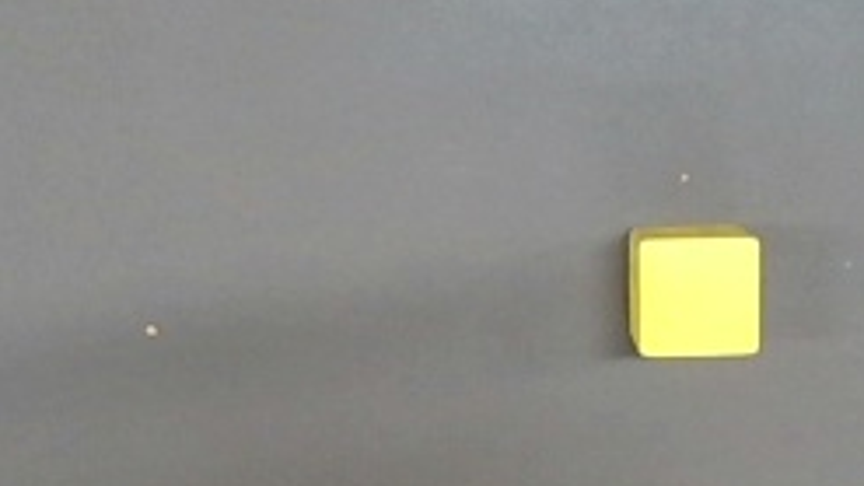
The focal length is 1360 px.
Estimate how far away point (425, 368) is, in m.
0.61
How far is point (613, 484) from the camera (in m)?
0.62
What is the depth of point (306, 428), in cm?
61.9
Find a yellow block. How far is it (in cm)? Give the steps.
Pixel: (694, 277)
Edge pixels: (631, 290), (760, 290)
Apparent span = 760 - 631 = 129 px
Physical span ~ 5.2 cm
Depth = focal length * physical span / apparent span = 1360 * 5.2 / 129 = 54.8 cm
